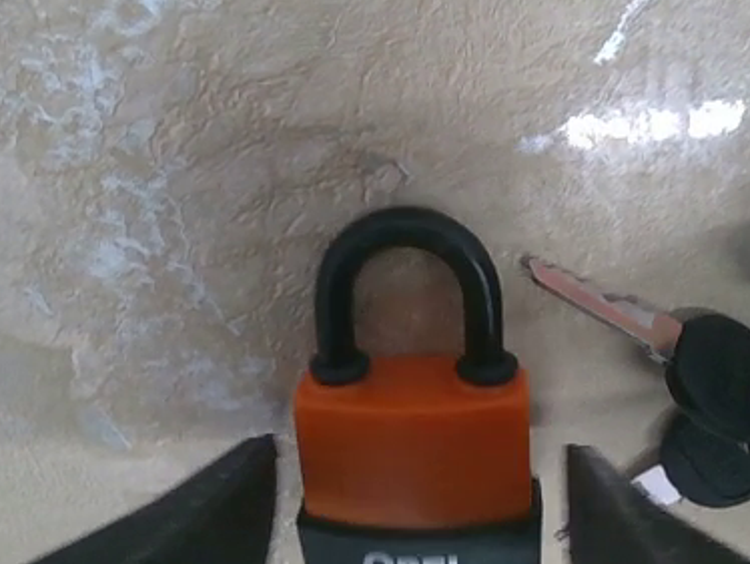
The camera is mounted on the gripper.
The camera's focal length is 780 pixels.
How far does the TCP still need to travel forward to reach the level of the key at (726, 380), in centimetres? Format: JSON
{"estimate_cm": 0.7}

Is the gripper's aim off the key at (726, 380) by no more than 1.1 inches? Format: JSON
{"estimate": false}

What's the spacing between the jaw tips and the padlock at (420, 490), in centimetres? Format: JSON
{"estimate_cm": 1.3}

